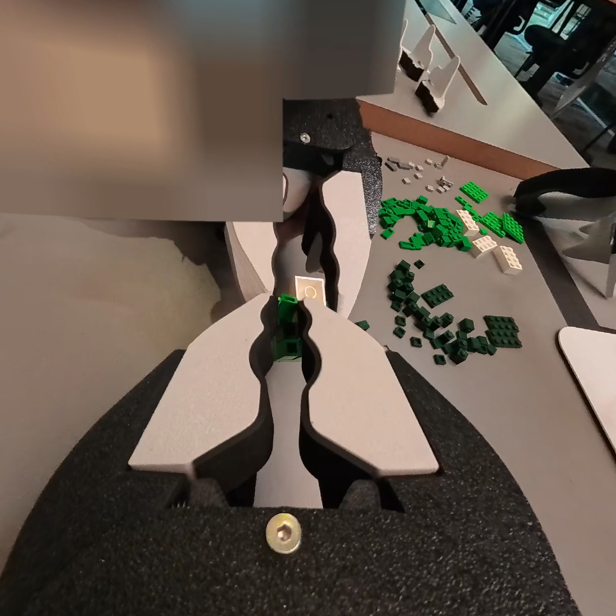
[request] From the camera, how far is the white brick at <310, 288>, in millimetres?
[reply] 154 mm
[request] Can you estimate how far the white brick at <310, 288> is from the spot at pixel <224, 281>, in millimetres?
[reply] 101 mm
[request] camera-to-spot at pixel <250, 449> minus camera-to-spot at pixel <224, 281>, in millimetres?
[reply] -163 mm
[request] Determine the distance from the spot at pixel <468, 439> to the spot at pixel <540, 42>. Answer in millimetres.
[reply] 3905 mm
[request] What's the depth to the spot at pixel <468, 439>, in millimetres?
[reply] 70 mm
